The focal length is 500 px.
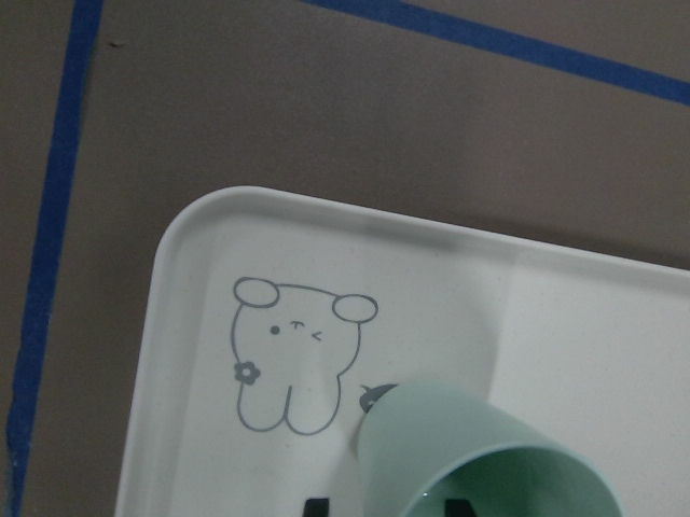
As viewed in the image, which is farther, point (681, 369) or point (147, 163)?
point (681, 369)

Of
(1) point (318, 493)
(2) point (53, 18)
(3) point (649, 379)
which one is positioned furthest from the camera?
(3) point (649, 379)

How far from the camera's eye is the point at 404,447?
173 millimetres

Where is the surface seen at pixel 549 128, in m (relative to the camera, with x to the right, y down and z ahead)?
(0.090, -0.056, 0.218)

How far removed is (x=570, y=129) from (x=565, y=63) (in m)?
0.03

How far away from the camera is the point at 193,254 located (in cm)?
19.4

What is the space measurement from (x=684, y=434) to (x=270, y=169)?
235mm

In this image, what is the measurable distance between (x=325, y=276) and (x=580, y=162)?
12.5 cm

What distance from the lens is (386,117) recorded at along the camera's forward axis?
207mm

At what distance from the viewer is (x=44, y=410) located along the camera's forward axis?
7.74 inches

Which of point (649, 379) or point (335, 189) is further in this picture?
point (649, 379)

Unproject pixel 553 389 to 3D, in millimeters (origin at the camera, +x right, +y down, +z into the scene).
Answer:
(96, 61, 229)

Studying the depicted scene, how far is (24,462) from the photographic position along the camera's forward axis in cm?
19.7

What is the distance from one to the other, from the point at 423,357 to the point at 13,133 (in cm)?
18.5

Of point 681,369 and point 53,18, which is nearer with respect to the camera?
point 53,18

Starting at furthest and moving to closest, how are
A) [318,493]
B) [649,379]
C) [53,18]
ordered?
[649,379]
[318,493]
[53,18]

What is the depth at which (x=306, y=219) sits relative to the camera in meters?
0.20

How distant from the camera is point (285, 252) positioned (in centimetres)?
20.2

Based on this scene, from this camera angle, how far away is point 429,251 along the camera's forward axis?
21.1 cm

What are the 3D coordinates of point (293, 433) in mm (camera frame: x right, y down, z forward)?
(-22, 75, 211)

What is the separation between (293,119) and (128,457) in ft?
0.49

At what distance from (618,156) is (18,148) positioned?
0.25 meters

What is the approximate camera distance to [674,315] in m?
0.23
